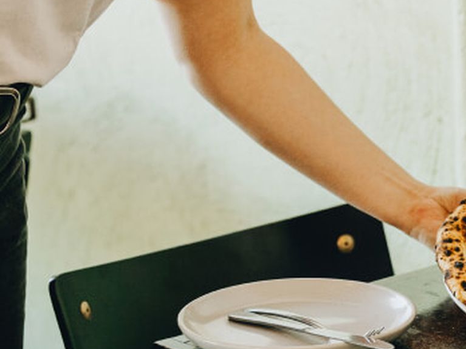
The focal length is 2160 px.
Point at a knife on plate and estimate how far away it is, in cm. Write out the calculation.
Location: (308, 329)
Edges: (228, 313), (394, 346)
Size in the image = √((394 - 228)² + (346 - 313)²) = 169 px
Actual size ≈ 13.9 cm
Depth = focal length · actual size / size in the image = 2160 · 13.9 / 169 = 177.7 cm
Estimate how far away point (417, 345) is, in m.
1.796
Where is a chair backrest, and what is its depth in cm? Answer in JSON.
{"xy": [158, 296], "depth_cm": 206.7}
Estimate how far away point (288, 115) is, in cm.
206.1
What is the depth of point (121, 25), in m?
2.860
